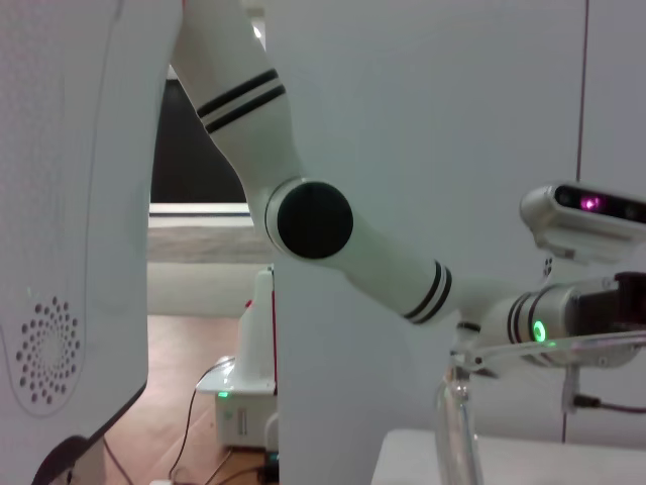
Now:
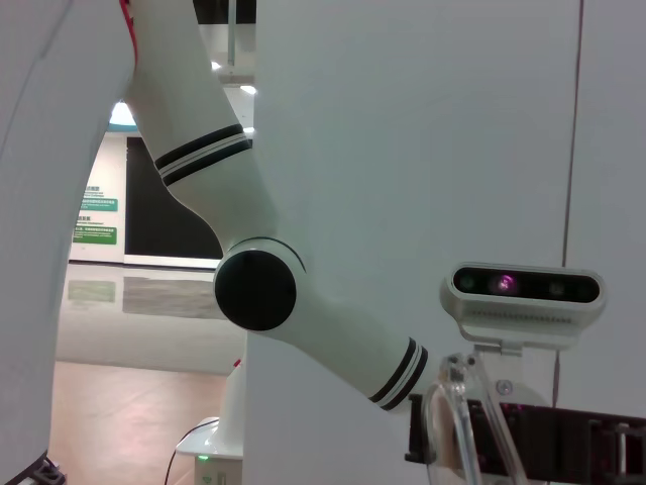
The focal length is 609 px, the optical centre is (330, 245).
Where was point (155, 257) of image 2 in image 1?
[152, 206]
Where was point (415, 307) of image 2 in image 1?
[432, 236]
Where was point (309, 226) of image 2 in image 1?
[326, 165]
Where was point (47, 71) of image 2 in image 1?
[120, 31]
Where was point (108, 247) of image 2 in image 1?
hidden
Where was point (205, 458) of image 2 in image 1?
[225, 395]
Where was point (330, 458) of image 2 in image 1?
[359, 380]
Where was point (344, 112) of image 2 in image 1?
[354, 48]
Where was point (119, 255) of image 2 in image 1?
hidden
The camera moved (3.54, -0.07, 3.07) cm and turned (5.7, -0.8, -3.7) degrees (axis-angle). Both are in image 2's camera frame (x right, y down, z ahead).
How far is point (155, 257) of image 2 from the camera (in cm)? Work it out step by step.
Same point in image 1: (152, 206)
Lens distortion: small
Corrected for the turn = (152, 206) rotated by (-5.7, 0.8, 3.7) degrees = (163, 256)
Disparity in x = 163 - 155 = 8 px, too small to triangulate
Estimated depth ≈ 416.5 cm
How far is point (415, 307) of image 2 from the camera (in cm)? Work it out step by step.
Same point in image 1: (432, 236)
Lens distortion: small
Corrected for the turn = (432, 236) rotated by (-5.7, 0.8, 3.7) degrees = (440, 304)
Disparity in x = 440 - 415 = 25 px
Pixels from centre = 440 - 330 = 110 px
Depth = (focal length * move right - pixels from centre * move ahead) / disparity = (609 * 3.54 - 110 * 3.07) / 25 = (2155.86 - 337.7) / 25 = 1818.16 / 25 = 72.7 cm
